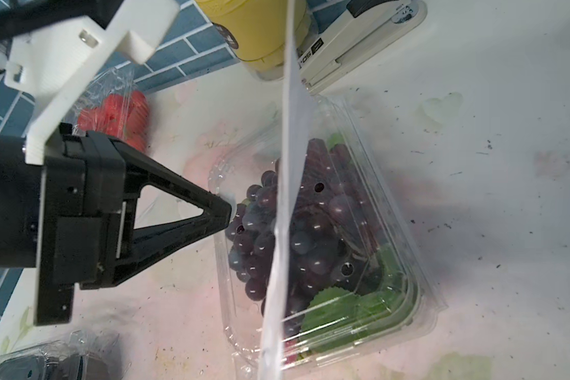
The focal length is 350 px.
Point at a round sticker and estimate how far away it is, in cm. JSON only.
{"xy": [223, 32], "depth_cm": 42.8}
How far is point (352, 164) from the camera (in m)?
0.28
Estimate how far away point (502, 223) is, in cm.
26.5
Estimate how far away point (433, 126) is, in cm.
32.9
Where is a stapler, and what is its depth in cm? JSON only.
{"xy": [380, 14], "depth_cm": 37.7}
